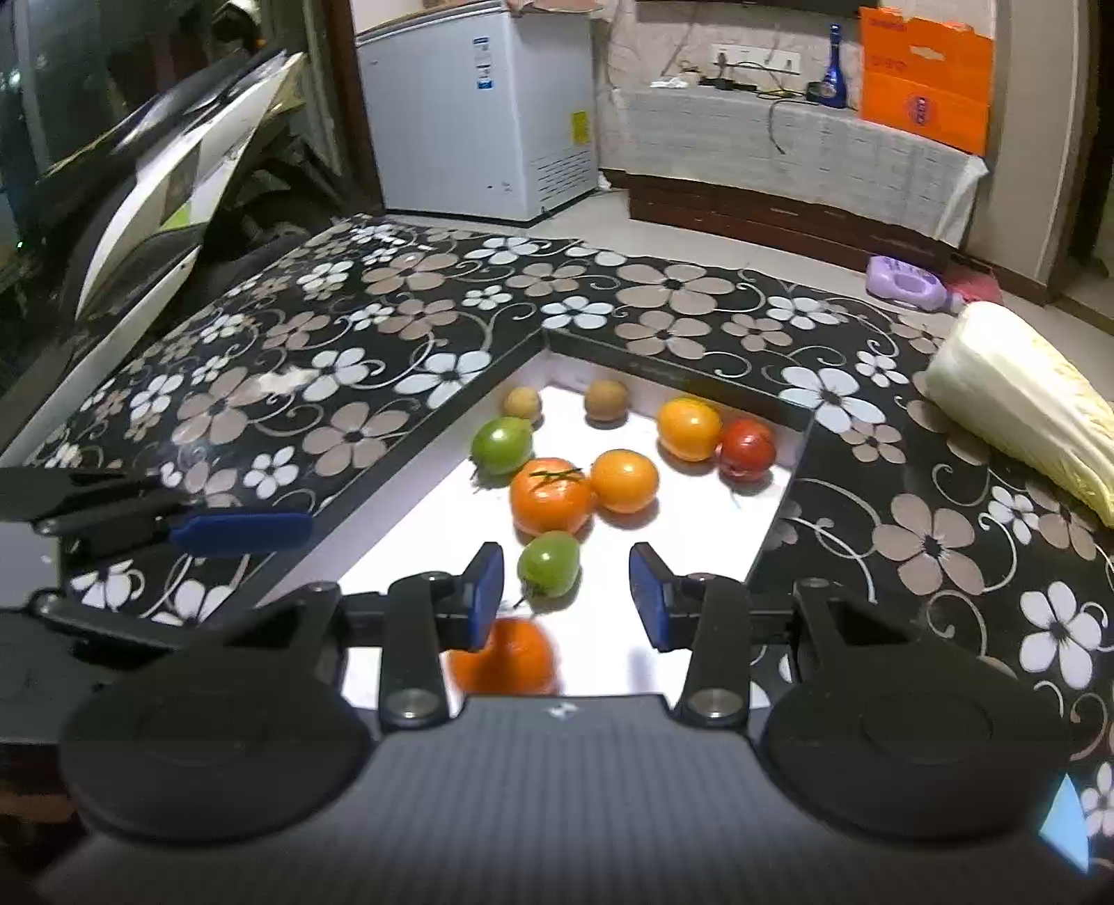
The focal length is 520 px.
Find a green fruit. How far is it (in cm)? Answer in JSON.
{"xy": [500, 444], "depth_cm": 27.0}
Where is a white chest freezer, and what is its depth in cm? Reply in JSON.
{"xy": [481, 99], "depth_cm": 153.5}
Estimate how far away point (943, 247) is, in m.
1.22
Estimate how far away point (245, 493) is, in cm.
28.9
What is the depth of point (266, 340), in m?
0.43
